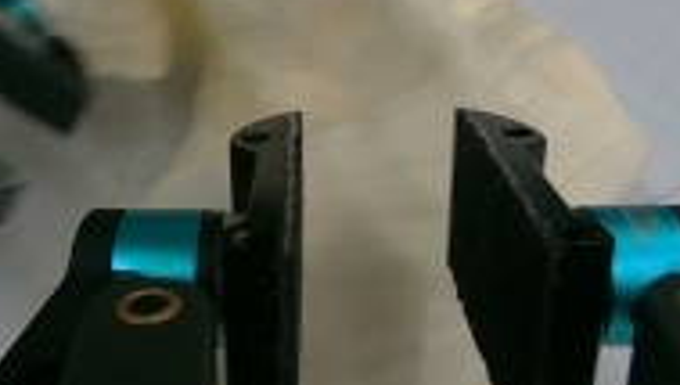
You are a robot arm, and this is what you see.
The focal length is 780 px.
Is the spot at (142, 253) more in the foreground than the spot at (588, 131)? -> yes
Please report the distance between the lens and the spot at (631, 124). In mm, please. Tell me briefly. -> Somewhere near 203 mm.
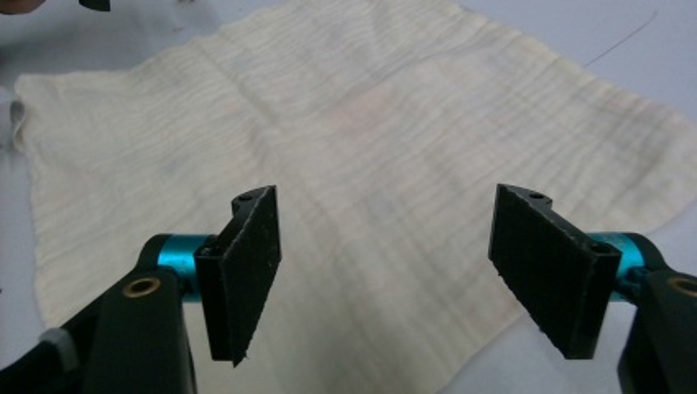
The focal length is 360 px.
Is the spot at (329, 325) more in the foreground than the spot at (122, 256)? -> yes
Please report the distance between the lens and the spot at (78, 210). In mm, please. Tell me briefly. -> Somewhere near 195 mm.
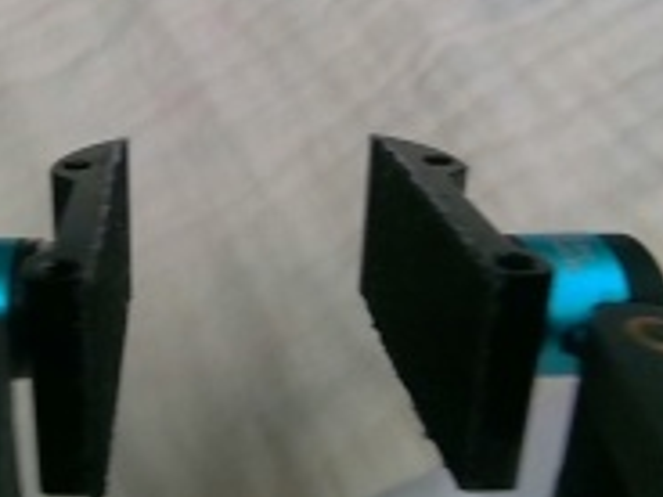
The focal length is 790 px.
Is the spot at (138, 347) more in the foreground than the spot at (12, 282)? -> no
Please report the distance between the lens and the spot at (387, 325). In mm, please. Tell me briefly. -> Somewhere near 102 mm.
